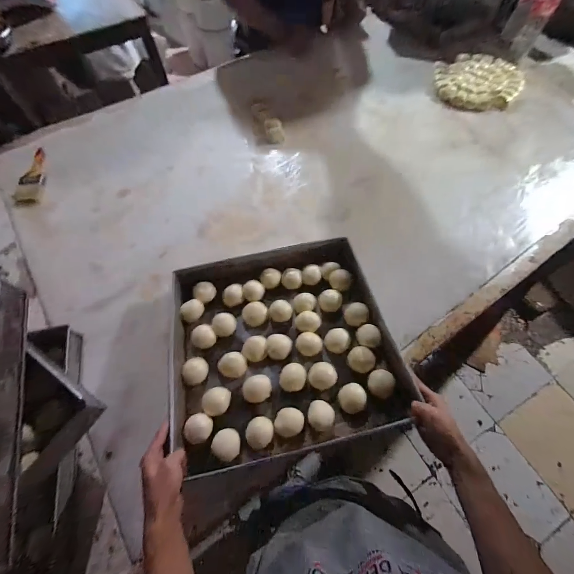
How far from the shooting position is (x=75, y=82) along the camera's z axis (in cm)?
190.2

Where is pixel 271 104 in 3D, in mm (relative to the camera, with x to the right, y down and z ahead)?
(-51, -623, 988)

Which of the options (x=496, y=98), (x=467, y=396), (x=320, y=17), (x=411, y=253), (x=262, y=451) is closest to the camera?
(x=262, y=451)

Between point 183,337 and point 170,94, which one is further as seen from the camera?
point 170,94

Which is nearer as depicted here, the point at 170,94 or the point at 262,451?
the point at 262,451

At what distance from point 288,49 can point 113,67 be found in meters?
1.247

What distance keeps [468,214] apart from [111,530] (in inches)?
41.02

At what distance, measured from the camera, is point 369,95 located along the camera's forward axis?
1.012 metres

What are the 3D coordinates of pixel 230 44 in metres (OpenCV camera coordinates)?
(-0.427, -1.852, 2.213)

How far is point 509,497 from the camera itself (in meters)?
1.215

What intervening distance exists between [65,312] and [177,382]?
34.6cm

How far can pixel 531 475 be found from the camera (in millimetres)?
1246

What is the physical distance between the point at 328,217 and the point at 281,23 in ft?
3.272

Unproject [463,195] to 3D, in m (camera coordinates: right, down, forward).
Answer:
(0.512, -0.265, 0.832)

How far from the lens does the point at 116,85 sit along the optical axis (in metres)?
1.856

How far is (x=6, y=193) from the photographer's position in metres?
0.829

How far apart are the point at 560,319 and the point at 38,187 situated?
2295mm

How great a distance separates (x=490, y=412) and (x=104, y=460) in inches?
60.93

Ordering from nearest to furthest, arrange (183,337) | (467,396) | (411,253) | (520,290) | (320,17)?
(183,337), (411,253), (320,17), (467,396), (520,290)

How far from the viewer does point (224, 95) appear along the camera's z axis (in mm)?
969

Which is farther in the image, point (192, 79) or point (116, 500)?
point (192, 79)

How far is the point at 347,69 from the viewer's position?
4.025ft

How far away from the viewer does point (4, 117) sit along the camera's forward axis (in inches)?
50.73
